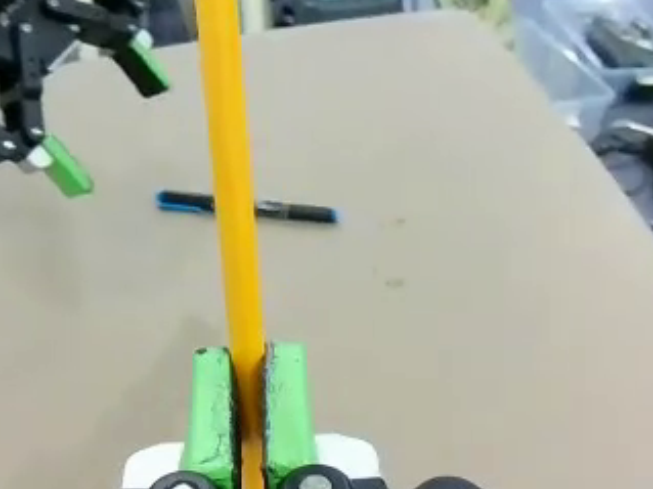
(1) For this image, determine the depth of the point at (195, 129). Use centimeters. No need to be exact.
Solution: 60 cm
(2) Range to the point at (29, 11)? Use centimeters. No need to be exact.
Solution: 36 cm
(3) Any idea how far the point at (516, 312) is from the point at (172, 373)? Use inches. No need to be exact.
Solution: 8 in
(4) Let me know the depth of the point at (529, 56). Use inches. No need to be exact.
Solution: 89 in
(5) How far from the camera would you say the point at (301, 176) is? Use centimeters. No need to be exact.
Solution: 54 cm
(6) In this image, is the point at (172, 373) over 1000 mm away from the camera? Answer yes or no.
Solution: no
